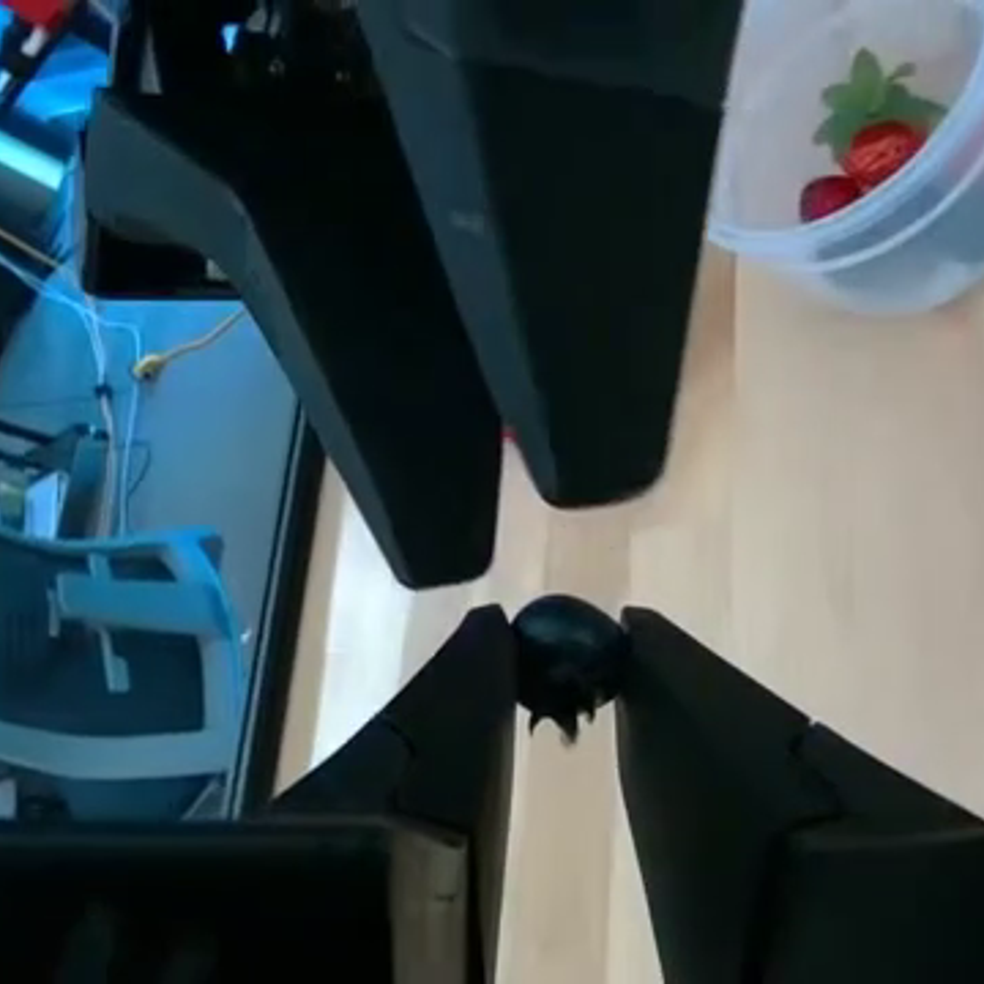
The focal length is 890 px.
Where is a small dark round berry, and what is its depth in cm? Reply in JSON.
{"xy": [561, 657], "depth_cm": 9.8}
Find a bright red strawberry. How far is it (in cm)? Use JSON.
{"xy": [867, 124], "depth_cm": 31.7}
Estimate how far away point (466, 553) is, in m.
0.11
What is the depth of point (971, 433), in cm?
28.6
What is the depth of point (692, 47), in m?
0.07
